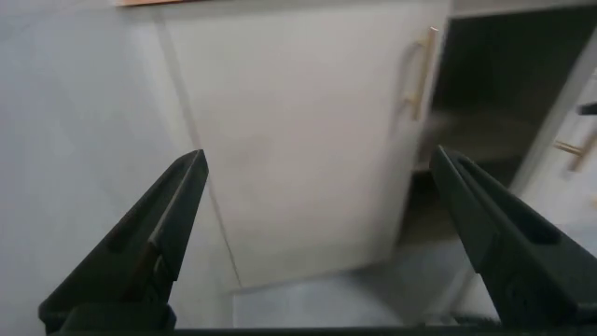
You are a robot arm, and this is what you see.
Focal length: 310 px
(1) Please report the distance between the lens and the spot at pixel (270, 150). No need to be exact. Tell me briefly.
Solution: Approximately 60 centimetres.
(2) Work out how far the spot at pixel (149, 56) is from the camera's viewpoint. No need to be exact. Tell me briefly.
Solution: About 44 centimetres from the camera.
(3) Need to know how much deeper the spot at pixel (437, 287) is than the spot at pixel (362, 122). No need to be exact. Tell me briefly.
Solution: 9 centimetres behind.
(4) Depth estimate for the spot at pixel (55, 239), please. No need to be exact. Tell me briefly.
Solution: I'd say 25 centimetres.
